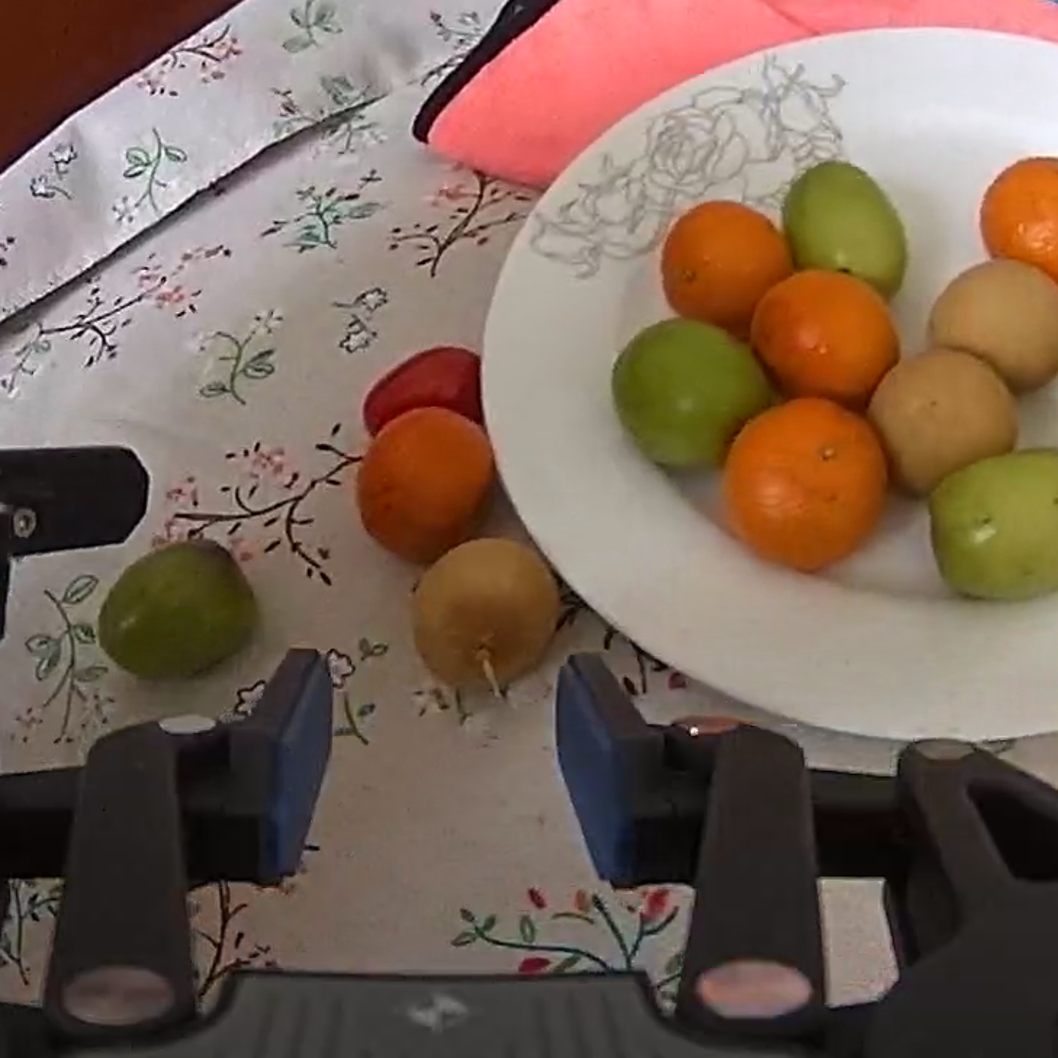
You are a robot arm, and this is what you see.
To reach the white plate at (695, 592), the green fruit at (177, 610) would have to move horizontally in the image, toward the right.
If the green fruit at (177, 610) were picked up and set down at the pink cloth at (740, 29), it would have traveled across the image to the right.
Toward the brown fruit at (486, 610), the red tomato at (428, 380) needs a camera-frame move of 1.1 centimeters to the right, 4.4 centimeters down and 5.1 centimeters back.
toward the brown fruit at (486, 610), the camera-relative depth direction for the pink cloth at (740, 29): closer
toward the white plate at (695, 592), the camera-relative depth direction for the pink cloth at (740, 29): closer
